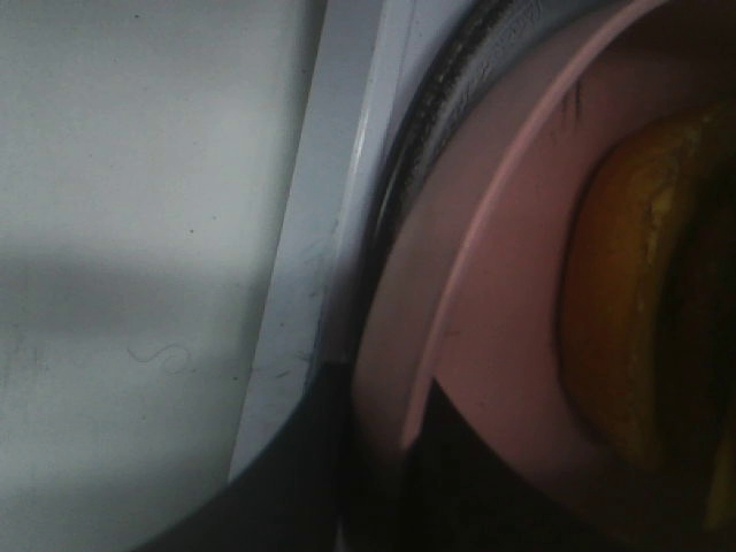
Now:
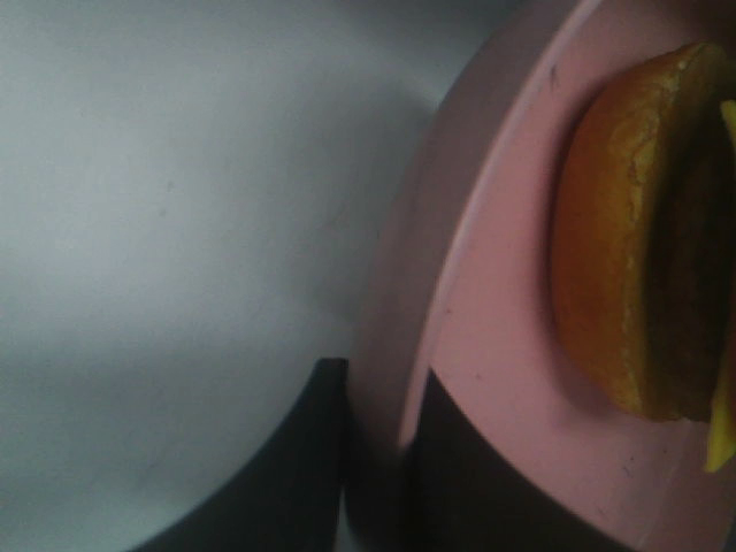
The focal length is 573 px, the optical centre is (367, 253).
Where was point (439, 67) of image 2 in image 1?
[181, 106]
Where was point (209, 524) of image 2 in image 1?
on the gripper
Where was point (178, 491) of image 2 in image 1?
out of view
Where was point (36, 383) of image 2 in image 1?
out of view
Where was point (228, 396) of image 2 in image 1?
out of view
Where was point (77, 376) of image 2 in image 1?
out of view
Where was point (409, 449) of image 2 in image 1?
on the gripper
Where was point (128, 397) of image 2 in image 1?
out of view
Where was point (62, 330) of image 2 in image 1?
out of view
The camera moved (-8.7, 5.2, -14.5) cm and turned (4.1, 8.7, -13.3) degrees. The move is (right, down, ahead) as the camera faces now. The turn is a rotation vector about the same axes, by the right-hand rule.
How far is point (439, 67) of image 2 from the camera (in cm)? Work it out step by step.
Match in image 1: (181, 106)
Lens distortion: small
Corrected for the turn = (181, 106) rotated by (-4.1, -8.7, 13.3) degrees = (121, 91)
Shift in x = 121 − 439 = -318 px
Pixels from centre = 121 − 367 = -246 px
Depth = (focal length × move right − pixels from centre × move ahead) / shift = (573 × (-8.7) − (-246) × (-14.5)) / (-318) = (-4985.1 − 3567) / (-318) = -8552.1 / (-318) = 26.9 cm
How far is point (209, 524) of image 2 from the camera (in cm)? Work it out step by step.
Match in image 1: it moves with the camera, so can't triangulate
Depth by eye ≈ 6.4 cm
